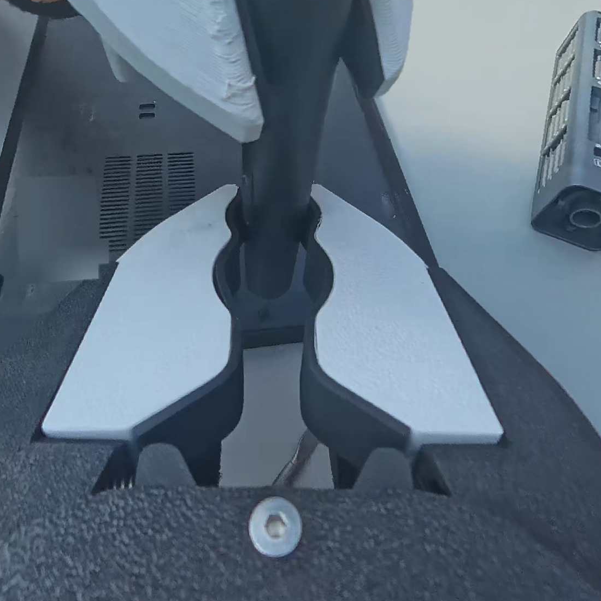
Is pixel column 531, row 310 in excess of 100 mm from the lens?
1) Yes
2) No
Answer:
1
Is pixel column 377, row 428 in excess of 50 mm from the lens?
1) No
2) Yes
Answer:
2
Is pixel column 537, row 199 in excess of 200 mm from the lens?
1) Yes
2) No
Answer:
1
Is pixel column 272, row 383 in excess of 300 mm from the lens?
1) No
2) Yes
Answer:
1
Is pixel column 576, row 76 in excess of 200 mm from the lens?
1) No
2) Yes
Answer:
2
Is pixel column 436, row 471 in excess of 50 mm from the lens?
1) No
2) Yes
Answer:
2
